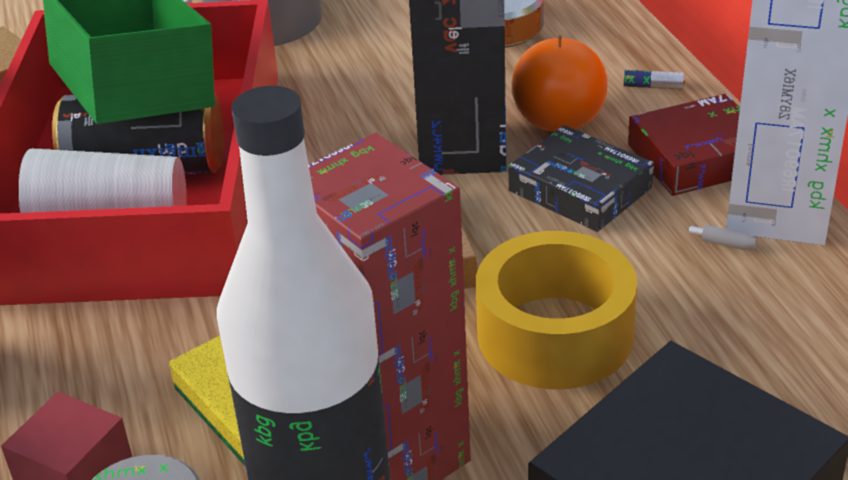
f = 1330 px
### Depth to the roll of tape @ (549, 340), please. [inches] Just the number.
32.7

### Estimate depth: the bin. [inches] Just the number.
37.9

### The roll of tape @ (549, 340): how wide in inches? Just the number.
4.0

